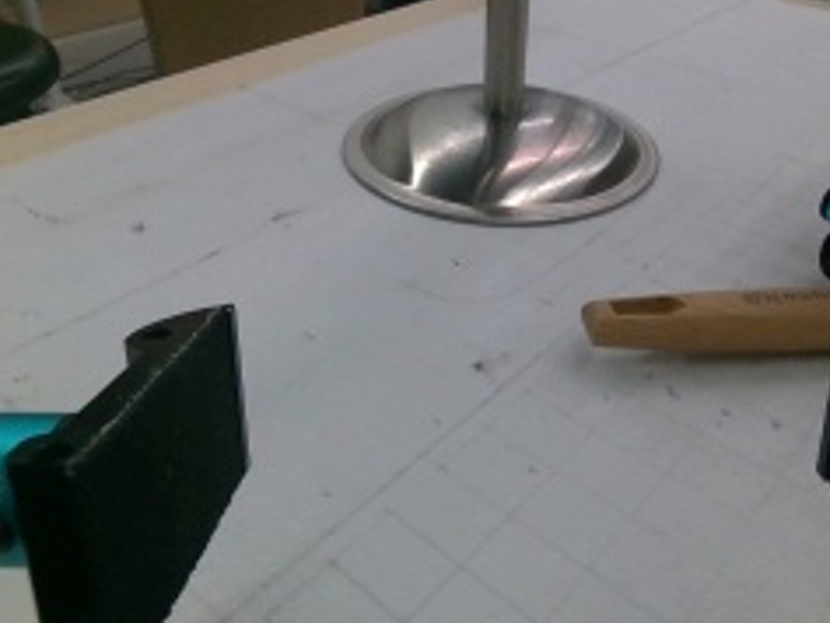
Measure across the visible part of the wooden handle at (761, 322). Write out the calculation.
Physical size ~ 1.9 cm
Opposite edges: (761, 292), (761, 351)
Apparent size = 351 - 292 = 59 px
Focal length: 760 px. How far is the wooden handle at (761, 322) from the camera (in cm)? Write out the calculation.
Depth = focal length * physical size / apparent size = 760 * 1.9 / 59 = 24.5 cm
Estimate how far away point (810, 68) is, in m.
0.469
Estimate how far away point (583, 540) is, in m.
0.192
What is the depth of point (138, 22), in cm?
251.1
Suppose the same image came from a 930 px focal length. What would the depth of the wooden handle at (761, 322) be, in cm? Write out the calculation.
Depth = focal length * physical size / apparent size = 930 * 1.9 / 59 = 29.9 cm
